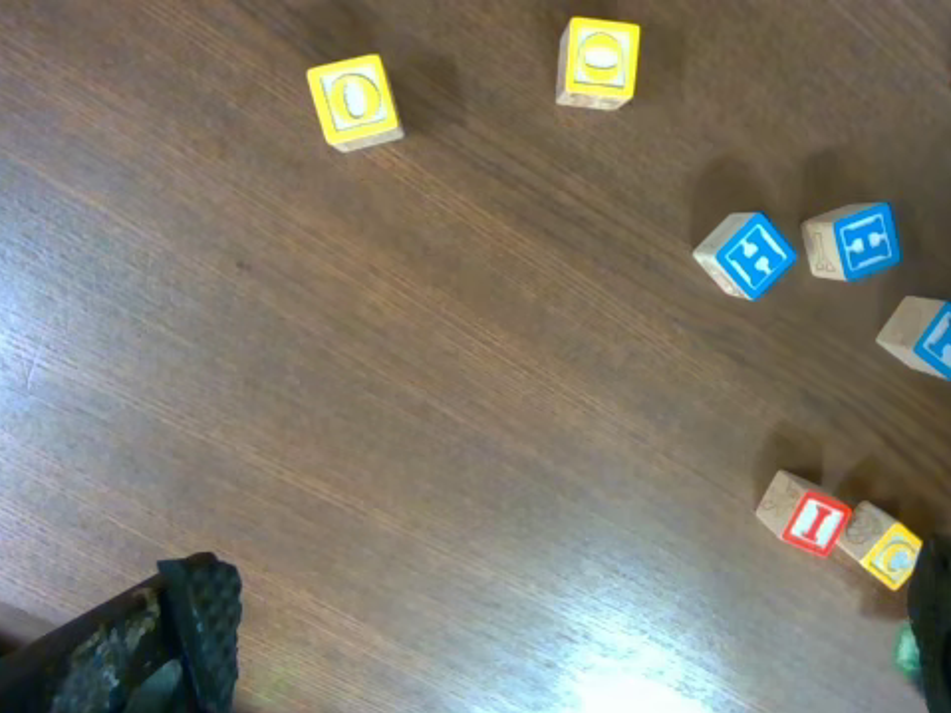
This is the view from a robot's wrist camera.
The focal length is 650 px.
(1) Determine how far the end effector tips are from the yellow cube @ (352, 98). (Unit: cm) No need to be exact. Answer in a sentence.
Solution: The fingertips are 23 centimeters from the yellow cube @ (352, 98).
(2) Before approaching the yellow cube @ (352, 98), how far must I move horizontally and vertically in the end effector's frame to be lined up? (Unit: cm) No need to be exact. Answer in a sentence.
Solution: Aligning the claw with the yellow cube @ (352, 98) in the gripper frame takes 8 centimeters left and 5 centimeters up.
